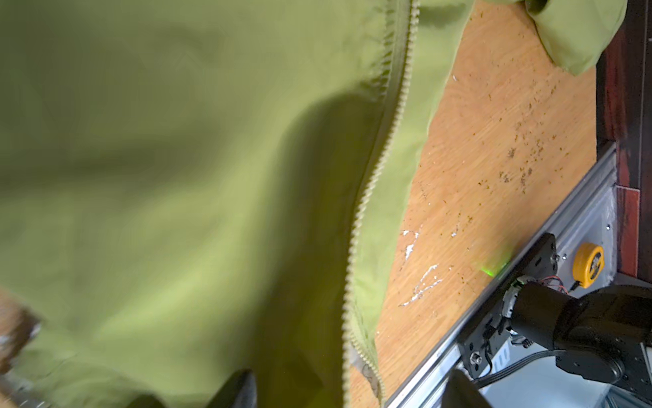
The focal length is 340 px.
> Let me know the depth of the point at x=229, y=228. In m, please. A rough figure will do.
roughly 0.15 m
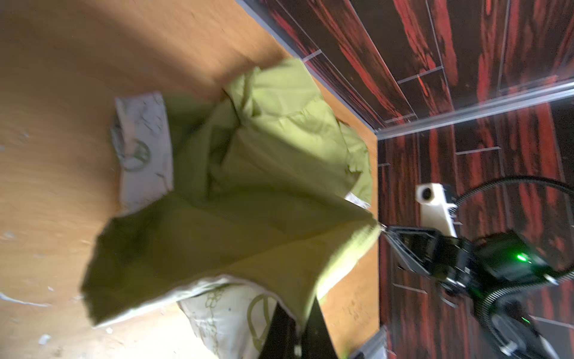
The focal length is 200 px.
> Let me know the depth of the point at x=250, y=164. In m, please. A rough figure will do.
roughly 0.27 m
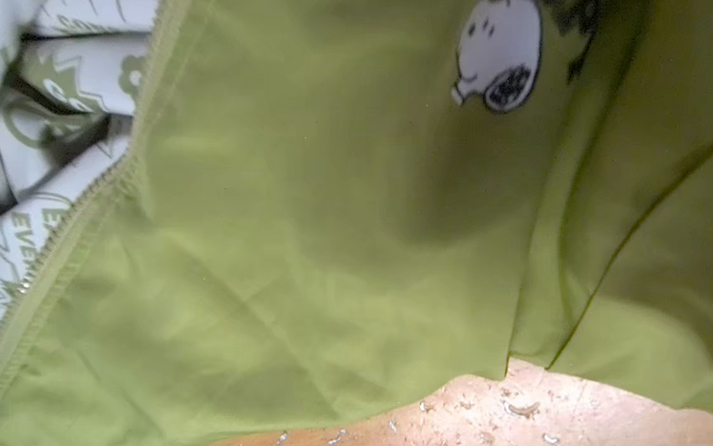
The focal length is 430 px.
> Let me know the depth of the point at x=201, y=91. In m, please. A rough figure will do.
roughly 0.15 m
